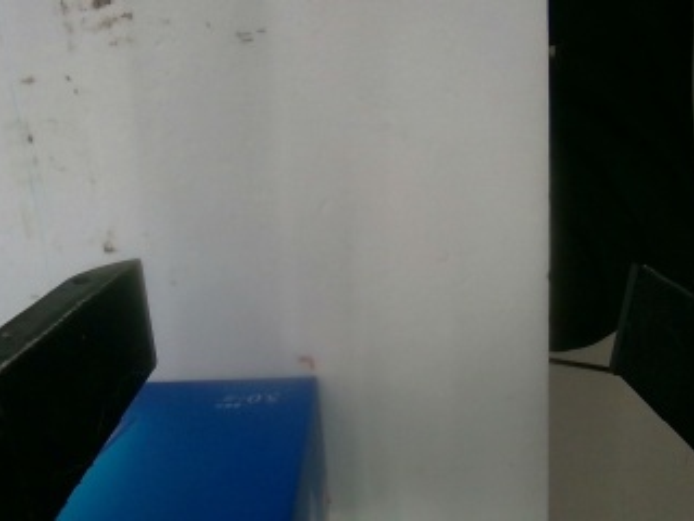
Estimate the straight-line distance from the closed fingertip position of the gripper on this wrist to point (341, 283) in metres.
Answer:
0.162

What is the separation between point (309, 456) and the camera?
22.6 cm

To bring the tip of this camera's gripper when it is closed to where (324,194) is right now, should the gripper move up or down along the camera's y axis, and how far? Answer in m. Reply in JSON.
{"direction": "up", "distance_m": 0.044}

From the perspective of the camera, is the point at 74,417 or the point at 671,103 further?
the point at 671,103

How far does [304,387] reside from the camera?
270 millimetres

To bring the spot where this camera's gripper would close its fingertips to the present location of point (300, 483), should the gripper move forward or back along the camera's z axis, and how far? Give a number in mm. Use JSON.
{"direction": "forward", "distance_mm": 79}

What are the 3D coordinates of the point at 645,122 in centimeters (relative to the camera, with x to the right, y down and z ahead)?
(21.7, -10.0, 34.6)

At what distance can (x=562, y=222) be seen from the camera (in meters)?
0.365

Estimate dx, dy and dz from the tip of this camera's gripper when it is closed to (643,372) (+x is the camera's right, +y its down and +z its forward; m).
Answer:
(0.047, 0.014, -0.026)

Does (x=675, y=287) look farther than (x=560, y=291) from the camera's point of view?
No

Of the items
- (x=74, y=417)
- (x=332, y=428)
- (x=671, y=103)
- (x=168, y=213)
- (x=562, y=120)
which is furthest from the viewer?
(x=562, y=120)

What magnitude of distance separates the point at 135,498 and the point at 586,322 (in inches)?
13.45

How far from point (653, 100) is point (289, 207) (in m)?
0.276

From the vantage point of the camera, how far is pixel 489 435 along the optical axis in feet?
0.949

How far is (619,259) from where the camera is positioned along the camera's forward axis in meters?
0.352

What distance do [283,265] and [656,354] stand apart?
210 millimetres

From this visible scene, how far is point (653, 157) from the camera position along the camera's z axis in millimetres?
344

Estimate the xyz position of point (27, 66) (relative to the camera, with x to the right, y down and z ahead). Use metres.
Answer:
(-0.179, -0.108, 0.254)

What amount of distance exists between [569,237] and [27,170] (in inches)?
14.57

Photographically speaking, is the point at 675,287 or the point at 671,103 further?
the point at 671,103

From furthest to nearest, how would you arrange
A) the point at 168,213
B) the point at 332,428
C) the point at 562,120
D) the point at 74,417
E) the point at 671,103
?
the point at 562,120, the point at 671,103, the point at 332,428, the point at 168,213, the point at 74,417

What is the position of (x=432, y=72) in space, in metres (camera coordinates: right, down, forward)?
(0.046, -0.101, 0.253)

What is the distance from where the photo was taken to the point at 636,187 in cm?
34.7

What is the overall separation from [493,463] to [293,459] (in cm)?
14.9

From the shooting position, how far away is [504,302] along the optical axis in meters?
0.275

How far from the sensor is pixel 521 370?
281mm

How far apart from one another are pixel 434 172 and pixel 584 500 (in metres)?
1.053
